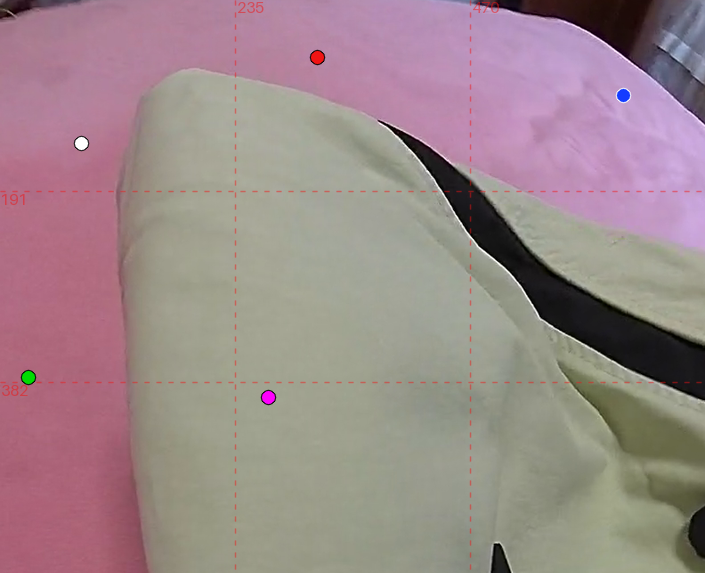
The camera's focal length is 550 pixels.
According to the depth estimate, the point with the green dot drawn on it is 327 mm from the camera.
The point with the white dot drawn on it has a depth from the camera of 571 mm.
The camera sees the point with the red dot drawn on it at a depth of 799 mm.
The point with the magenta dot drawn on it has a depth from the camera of 90 mm.
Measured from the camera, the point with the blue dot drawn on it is 893 mm away.
